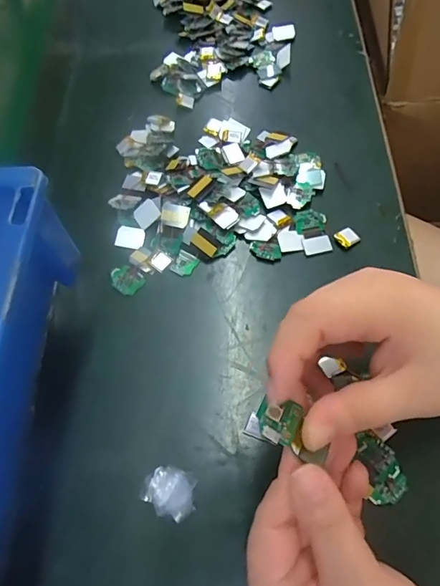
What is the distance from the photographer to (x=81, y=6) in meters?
0.501

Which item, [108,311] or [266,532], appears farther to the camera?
[108,311]

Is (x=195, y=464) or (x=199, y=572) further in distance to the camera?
(x=195, y=464)

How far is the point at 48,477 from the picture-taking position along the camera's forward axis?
271 millimetres

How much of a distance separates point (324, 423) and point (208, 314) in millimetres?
143

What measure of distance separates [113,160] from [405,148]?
1.048 feet

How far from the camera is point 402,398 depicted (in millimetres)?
196

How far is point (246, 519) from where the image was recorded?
0.869 feet

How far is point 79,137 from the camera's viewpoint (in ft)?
1.270

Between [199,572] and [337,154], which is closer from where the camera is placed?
[199,572]

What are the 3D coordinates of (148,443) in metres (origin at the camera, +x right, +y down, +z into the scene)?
(-0.045, 0.095, 0.278)

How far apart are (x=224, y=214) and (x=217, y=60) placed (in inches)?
7.45

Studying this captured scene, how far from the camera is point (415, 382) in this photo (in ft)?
0.640

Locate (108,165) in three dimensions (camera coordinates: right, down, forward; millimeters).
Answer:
(-97, -112, 382)

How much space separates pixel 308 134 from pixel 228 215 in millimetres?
122

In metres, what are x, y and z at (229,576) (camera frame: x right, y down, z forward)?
(0.006, 0.161, 0.249)

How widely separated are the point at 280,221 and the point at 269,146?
0.077 m

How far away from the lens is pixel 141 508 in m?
0.264

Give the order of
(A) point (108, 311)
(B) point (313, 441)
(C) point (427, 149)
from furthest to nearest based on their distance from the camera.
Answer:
1. (C) point (427, 149)
2. (A) point (108, 311)
3. (B) point (313, 441)

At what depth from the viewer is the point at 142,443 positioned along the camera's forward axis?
0.913 feet

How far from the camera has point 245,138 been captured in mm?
389

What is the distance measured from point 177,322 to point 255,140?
0.186 metres

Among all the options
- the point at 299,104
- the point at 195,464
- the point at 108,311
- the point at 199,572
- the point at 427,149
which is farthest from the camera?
the point at 427,149
